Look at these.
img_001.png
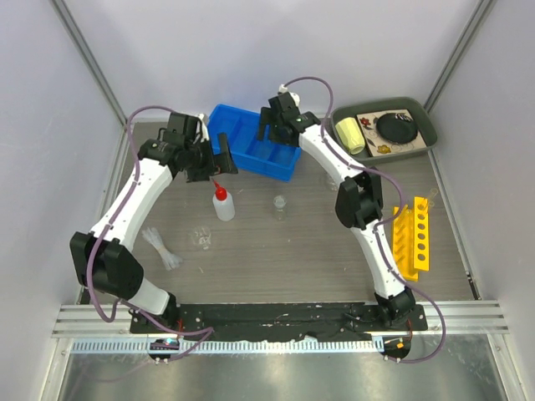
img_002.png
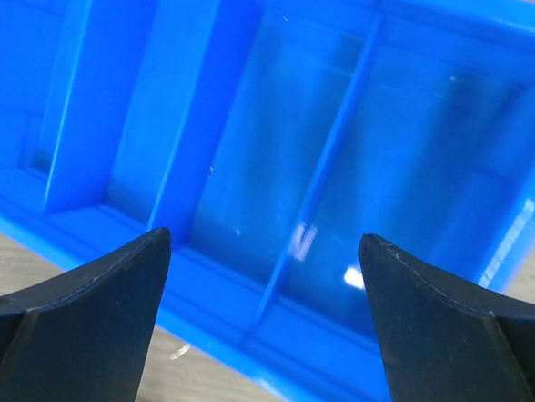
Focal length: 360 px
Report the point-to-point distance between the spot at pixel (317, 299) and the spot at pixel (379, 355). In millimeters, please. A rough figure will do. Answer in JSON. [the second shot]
{"answer_mm": 52}

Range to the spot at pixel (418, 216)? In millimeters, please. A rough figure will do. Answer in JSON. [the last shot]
{"answer_mm": 222}

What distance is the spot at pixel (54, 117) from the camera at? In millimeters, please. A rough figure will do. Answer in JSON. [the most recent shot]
{"answer_mm": 290}

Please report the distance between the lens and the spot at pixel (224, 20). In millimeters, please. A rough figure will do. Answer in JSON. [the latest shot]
{"answer_mm": 202}

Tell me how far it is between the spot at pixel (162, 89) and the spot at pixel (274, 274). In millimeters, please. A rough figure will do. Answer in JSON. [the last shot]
{"answer_mm": 161}

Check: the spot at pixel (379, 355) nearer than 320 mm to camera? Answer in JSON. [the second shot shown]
{"answer": true}

